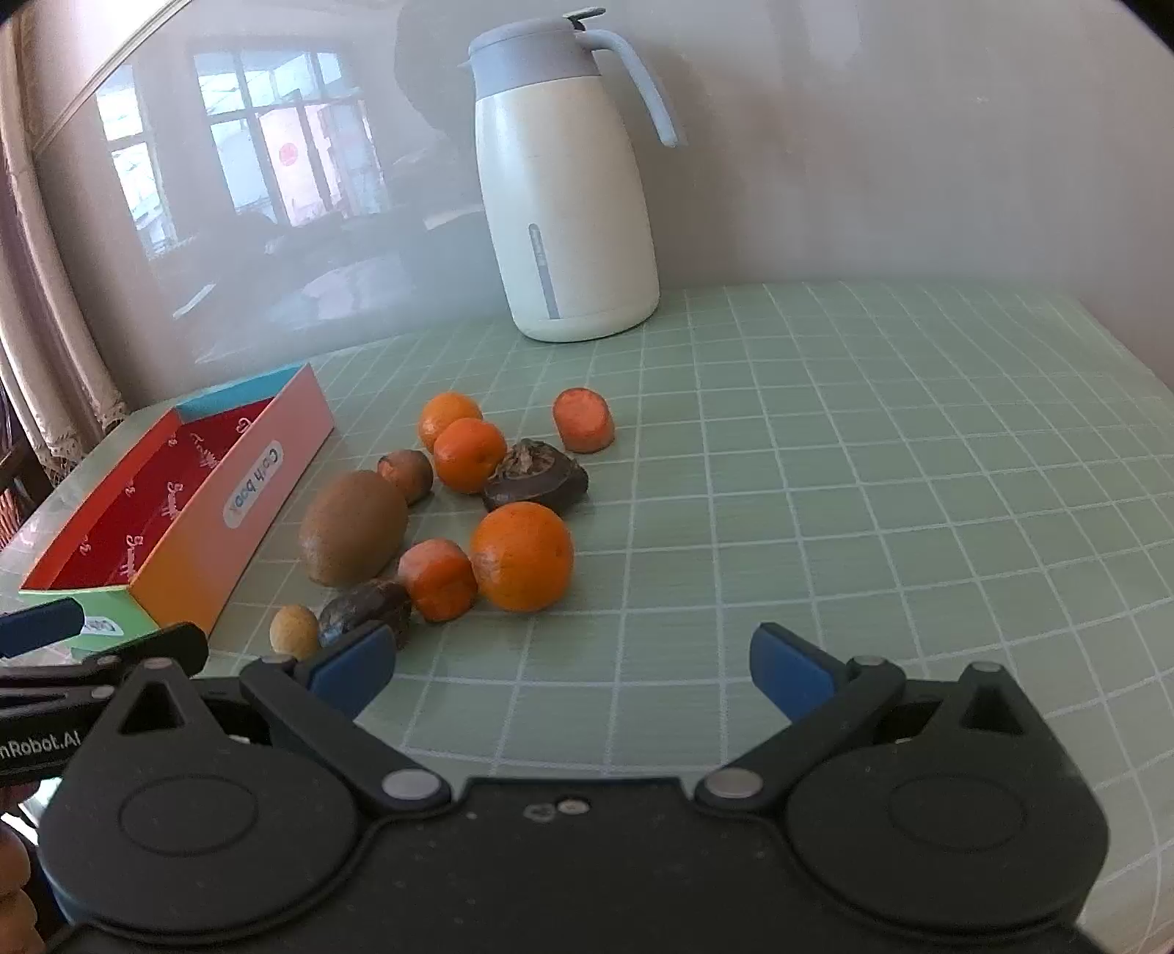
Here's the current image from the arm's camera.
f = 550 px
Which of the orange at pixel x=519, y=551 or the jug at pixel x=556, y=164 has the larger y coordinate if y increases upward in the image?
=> The jug.
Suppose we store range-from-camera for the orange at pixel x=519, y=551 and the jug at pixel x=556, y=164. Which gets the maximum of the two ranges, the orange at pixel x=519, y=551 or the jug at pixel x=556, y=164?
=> The jug.
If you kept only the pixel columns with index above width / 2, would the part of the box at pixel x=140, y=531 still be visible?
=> No.
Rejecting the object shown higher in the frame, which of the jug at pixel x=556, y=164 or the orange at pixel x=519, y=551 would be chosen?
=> The orange.
